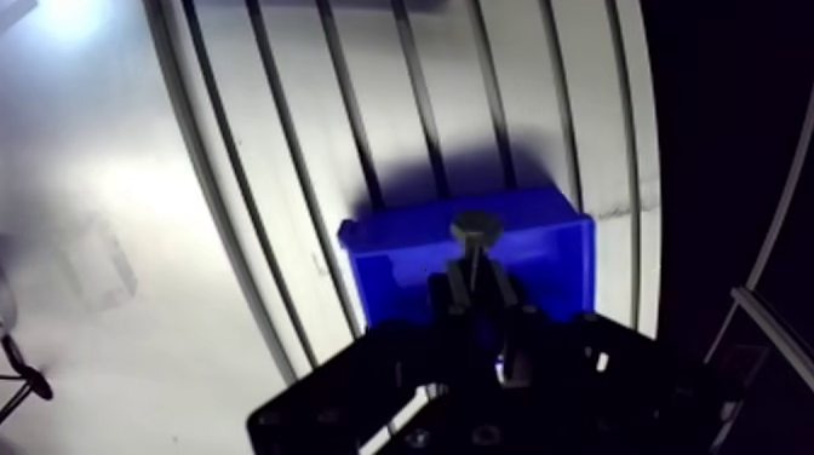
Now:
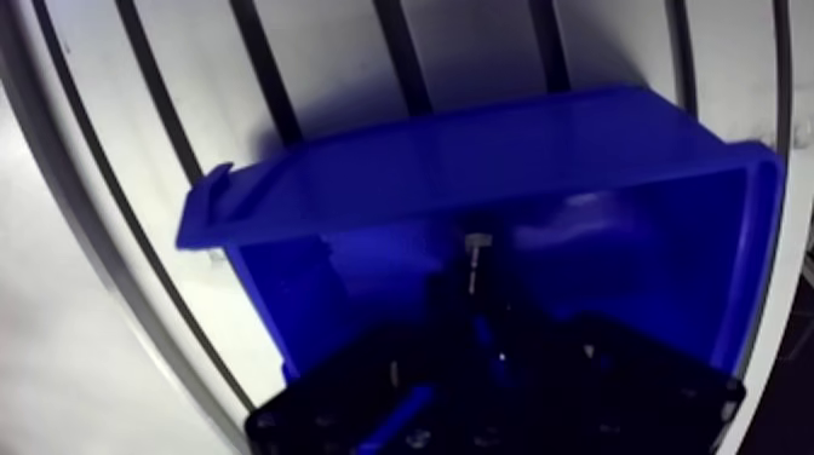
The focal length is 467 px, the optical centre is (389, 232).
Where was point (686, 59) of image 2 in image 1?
[577, 170]
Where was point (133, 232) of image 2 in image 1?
[265, 257]
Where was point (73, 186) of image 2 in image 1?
[227, 226]
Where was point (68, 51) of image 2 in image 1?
[240, 143]
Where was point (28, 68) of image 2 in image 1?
[202, 148]
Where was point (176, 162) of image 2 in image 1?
[308, 217]
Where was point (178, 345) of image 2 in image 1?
[278, 332]
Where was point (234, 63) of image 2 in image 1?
[352, 168]
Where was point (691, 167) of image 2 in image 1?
[555, 225]
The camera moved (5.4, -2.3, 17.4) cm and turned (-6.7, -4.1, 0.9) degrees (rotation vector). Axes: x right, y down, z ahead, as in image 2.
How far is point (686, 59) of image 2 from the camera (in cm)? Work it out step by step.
In image 1: (577, 170)
Lens distortion: too large to triangulate
Depth ≈ 13.9 cm
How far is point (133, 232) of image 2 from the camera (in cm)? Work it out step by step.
In image 1: (265, 257)
Lens distortion: too large to triangulate
Depth ≈ 21.1 cm
